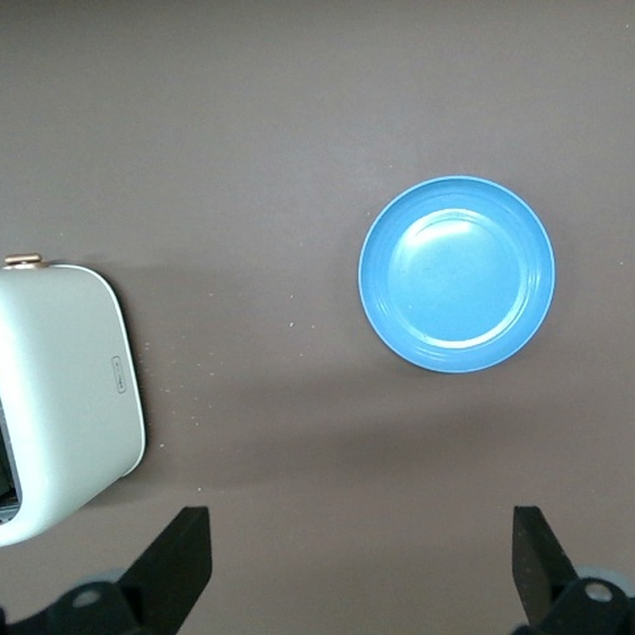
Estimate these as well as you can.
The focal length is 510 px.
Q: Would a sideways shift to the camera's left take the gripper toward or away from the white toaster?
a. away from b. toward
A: b. toward
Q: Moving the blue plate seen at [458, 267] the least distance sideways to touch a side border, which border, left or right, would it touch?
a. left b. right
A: b. right
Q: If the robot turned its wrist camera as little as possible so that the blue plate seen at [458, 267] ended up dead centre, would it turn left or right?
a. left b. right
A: b. right
